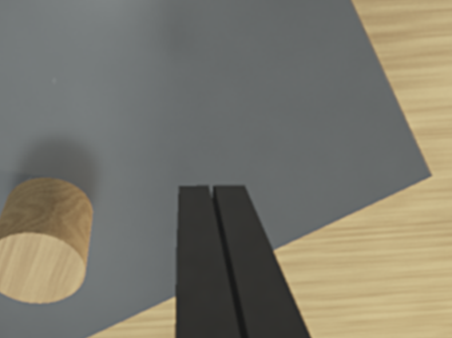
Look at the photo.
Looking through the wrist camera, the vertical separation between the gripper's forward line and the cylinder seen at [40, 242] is 2.7cm down.
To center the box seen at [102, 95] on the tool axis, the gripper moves 2.2cm to the left and 0.2cm up.
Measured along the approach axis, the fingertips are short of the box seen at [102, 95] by 4.2cm.
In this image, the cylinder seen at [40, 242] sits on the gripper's left.
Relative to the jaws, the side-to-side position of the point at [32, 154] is 4.2cm to the left.
